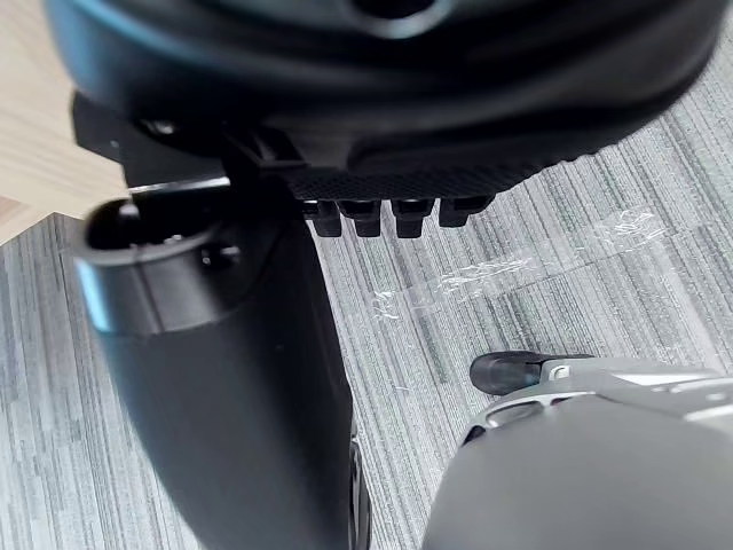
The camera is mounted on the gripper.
- Compute the depth of pixel column 340, row 449 in camera coordinates. (Unit: millimeters)
- 73mm.
- What is the distance between pixel column 340, row 449 and pixel column 159, row 352, measured point to point, in millimeters?
- 44mm.
- How far away does pixel column 605, row 157 sit from the point where this was shot, in millimeters?
- 558mm.
- Can you tell how far pixel column 159, row 352 is from the camera, in millimeters?
- 46mm.
- Of pixel column 628, row 60 and pixel column 601, row 155, is the latter farther from the camera? Write 1 for yes and 0 for no.
- 1
- Can you measure pixel column 506, row 201 to pixel column 521, row 470, in millimeters?
- 524mm.
- Under 860mm from the camera, pixel column 506, row 201? Write 1 for yes and 0 for no.
- 1
